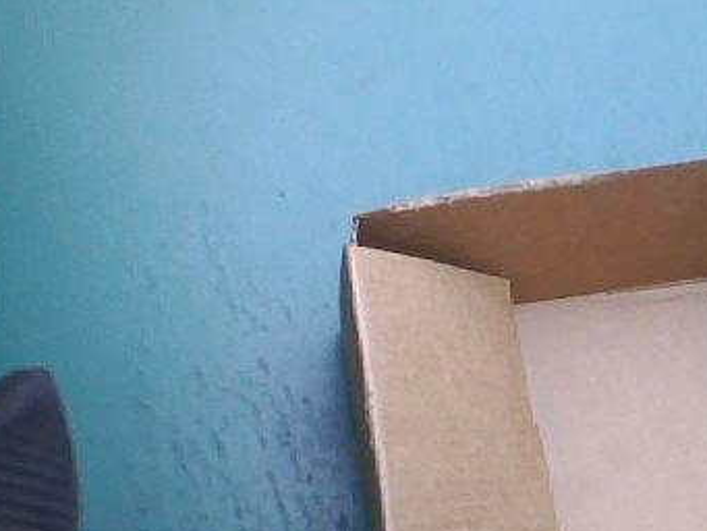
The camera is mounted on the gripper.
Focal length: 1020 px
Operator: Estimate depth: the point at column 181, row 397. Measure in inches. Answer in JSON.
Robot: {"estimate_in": 17.7}
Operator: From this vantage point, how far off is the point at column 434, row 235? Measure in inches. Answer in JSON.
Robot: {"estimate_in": 15.3}
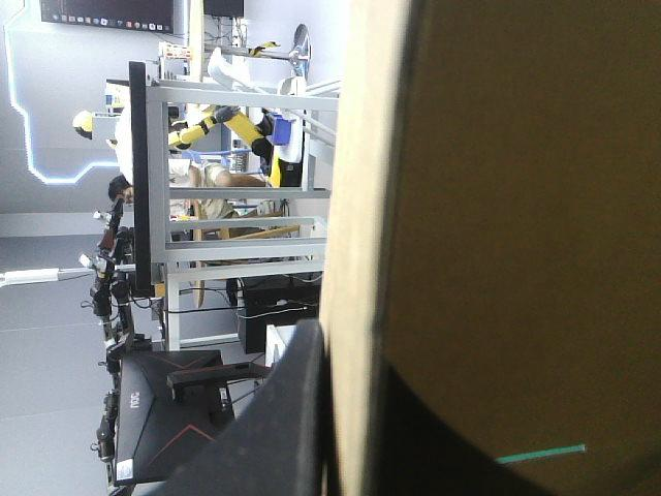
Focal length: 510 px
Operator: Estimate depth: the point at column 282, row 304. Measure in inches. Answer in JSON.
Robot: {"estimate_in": 88.7}
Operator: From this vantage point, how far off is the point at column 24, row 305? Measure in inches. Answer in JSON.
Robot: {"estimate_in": 140.4}
